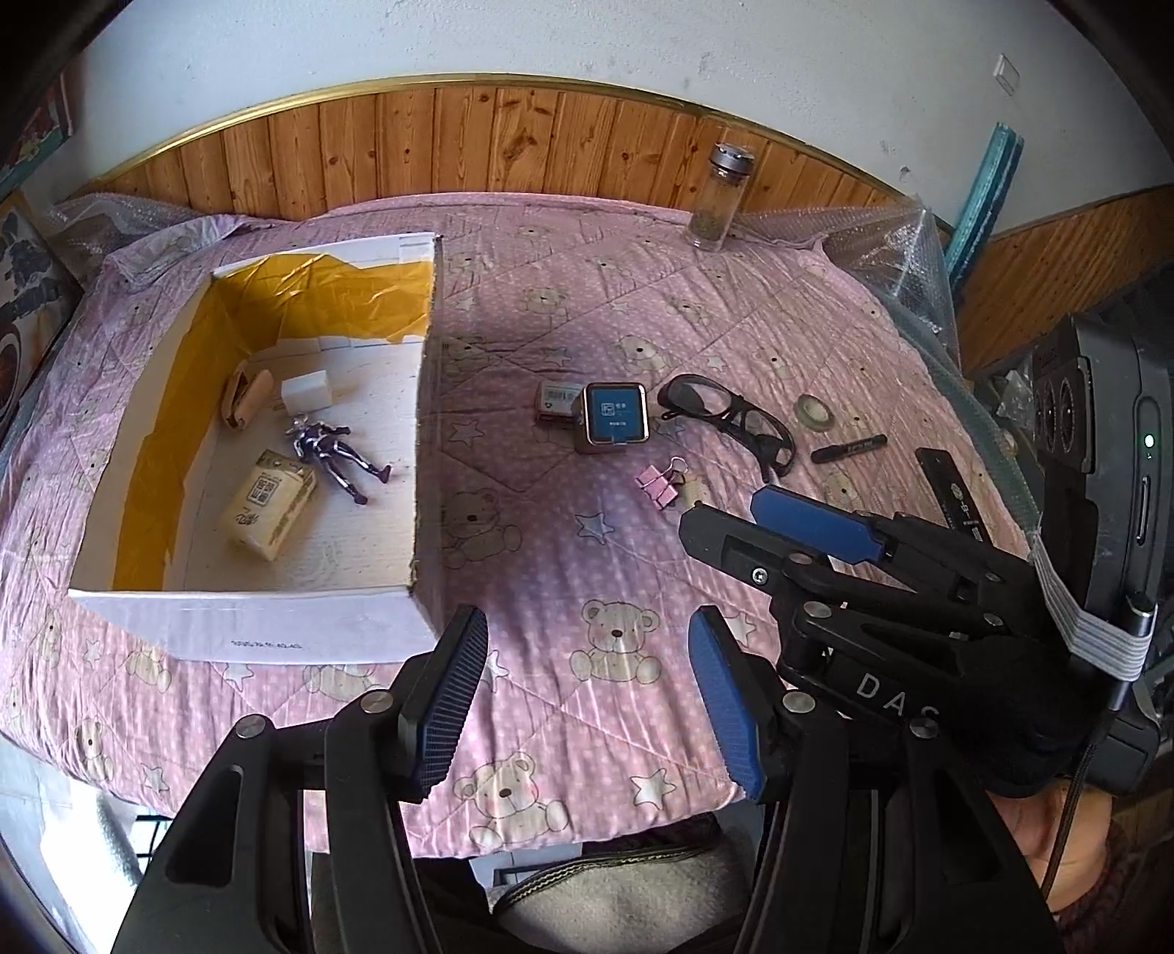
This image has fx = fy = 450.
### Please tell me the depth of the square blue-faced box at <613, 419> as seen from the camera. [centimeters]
Roughly 32.7 cm from the viewpoint.

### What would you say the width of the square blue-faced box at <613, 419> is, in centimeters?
5.0 cm wide.

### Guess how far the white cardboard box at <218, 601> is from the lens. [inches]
It's roughly 5.6 in from the lens.

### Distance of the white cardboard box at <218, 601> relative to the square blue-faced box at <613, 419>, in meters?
Approximately 0.276 m.

